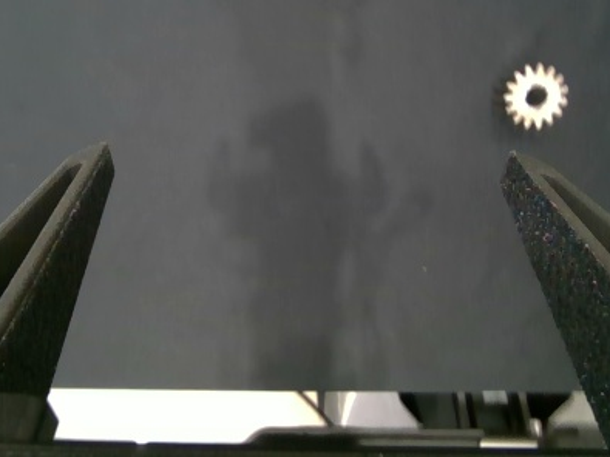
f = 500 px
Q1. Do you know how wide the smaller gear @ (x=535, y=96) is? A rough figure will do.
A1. I'd put it at 4 centimeters.

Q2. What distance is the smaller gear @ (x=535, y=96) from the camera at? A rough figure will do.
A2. Approximately 35 centimeters.

